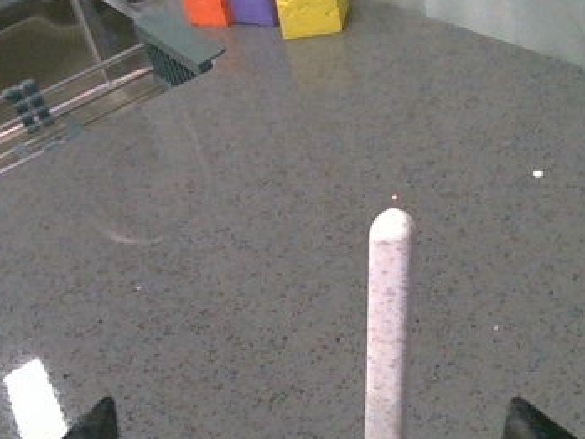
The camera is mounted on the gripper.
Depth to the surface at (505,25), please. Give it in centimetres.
60.0 cm

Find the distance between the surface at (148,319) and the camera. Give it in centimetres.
42.0 cm

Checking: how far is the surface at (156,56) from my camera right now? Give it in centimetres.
79.7 cm

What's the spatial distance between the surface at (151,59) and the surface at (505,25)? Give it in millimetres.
406 mm

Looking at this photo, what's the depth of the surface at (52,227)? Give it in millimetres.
529 mm

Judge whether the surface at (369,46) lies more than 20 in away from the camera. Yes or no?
Yes

